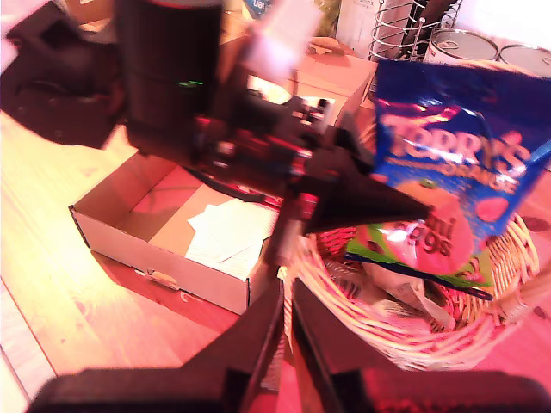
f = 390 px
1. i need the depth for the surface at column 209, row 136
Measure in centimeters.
approx. 23.0 centimeters
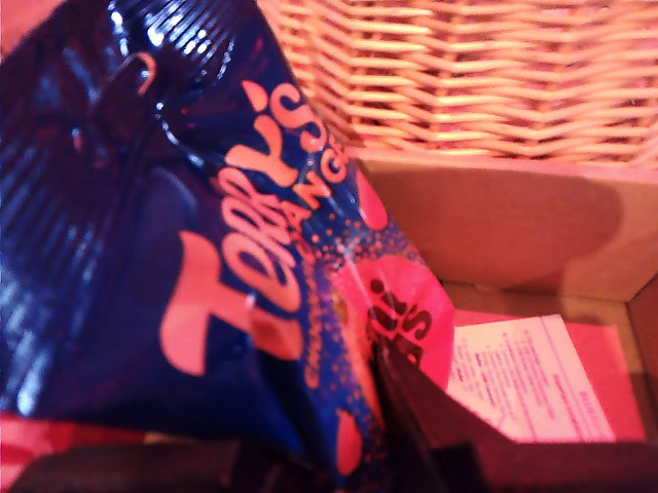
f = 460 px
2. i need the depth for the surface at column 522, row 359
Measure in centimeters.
approx. 17.1 centimeters
